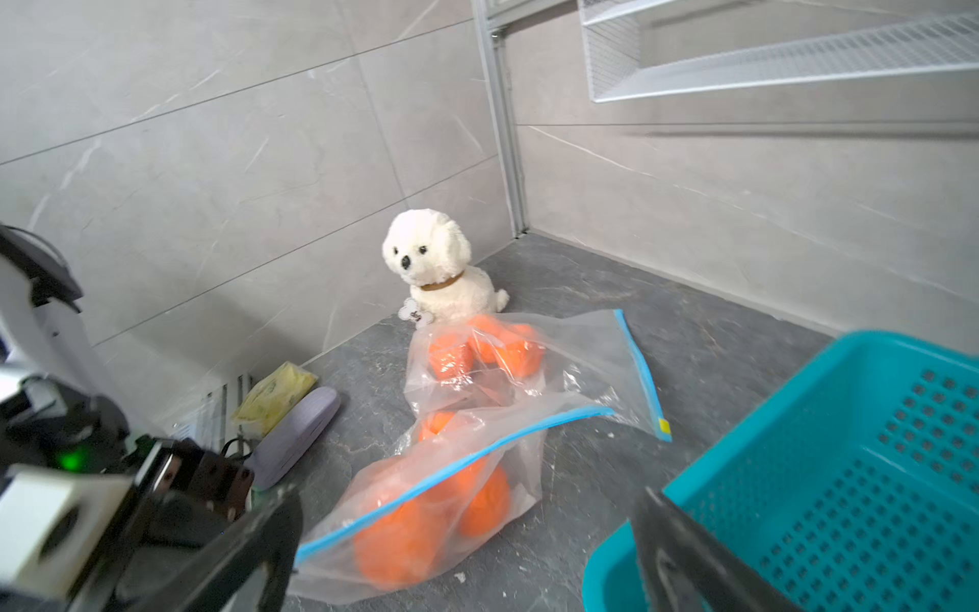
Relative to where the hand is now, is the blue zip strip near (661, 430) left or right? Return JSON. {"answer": "right"}
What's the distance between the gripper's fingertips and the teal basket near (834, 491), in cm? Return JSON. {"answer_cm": 40.3}
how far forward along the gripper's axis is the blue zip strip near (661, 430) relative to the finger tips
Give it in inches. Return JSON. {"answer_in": 9.0}
